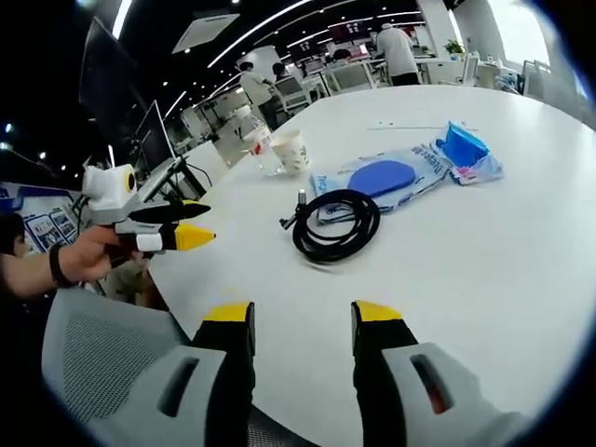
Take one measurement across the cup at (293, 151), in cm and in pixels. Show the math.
Real span ≈ 5.5 cm
Edge pixels: (278, 158), (304, 148)
Span in the image = √((304 - 278)² + (158 - 148)²) = 28 px
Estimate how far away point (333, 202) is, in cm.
27.1
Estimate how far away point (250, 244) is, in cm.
30.6
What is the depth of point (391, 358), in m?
0.053
